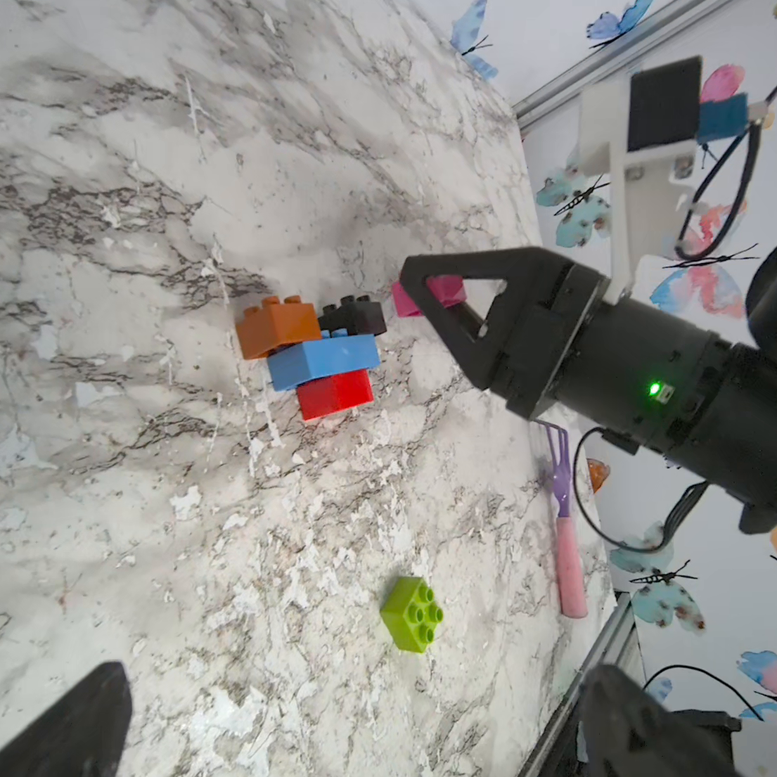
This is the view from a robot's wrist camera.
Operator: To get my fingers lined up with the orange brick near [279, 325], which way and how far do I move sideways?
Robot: 3.7 cm left, approximately.
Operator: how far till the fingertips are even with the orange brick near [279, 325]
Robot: 17.1 cm more.
